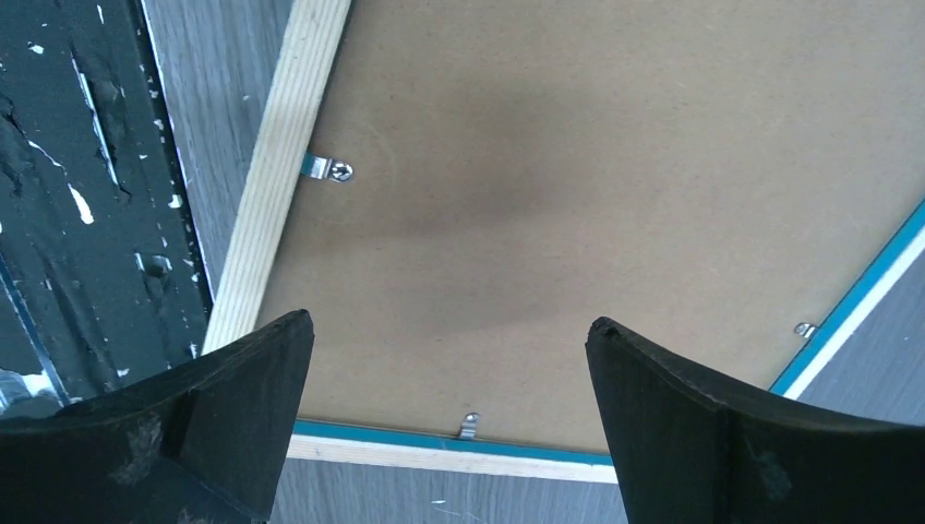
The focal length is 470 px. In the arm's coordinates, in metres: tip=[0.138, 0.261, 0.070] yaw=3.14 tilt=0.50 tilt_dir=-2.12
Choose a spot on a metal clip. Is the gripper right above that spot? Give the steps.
Metal clip: pixel (467, 431)
Where the gripper would land: (411, 251)
Offset right in the picture ~ 0.028 m
Offset up in the picture ~ -0.114 m
Picture right, in the arm's axes = (cos(yaw), sin(yaw)) = (cos(3.14), sin(3.14)) = (-1.000, 0.002)
Picture up, in the arm's axes = (-sin(yaw), cos(yaw)) = (-0.002, -1.000)
Move = offset right * picture right + offset up * picture up = 0.028 * (-1.000, 0.002) + (-0.114) * (-0.002, -1.000) = (-0.028, 0.114) m
Target = tip + move = (0.138, 0.261) + (-0.028, 0.114) = (0.110, 0.375) m
Distance to move = sqrt((-0.028)**2 + 0.114**2) = 0.117 m
Lined up (within 0.02 m)? 0.117 >= 0.02, so no
